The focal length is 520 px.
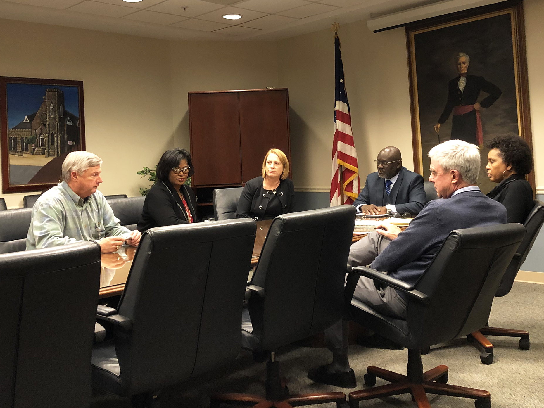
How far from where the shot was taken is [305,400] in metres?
2.47

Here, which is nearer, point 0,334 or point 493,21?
point 0,334

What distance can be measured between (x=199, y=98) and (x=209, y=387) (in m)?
4.20

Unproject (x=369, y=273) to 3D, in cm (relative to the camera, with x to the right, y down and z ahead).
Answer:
(44, 32, 239)

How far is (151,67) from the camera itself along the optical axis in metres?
6.55

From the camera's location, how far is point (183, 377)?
1931 millimetres

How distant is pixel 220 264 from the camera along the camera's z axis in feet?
6.33

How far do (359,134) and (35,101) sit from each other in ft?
12.0

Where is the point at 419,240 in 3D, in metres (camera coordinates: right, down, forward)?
(0.65, 0.16, 2.32)

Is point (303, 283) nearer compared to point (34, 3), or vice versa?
point (303, 283)

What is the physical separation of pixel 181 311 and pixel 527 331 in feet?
8.08

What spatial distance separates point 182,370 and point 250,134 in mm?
4724

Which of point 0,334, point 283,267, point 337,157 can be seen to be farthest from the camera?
point 337,157

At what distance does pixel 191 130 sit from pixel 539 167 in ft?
12.5

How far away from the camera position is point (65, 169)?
2.90m

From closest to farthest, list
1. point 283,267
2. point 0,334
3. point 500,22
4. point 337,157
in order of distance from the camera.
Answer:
point 0,334 → point 283,267 → point 500,22 → point 337,157

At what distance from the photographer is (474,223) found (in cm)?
230

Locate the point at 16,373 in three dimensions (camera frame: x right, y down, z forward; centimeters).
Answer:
(-72, 48, 148)

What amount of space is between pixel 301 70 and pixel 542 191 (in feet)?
11.0

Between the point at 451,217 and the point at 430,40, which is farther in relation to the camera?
the point at 430,40

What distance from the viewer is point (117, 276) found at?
2.17 meters

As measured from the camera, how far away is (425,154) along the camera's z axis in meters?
5.63

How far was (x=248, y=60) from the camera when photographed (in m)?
6.97
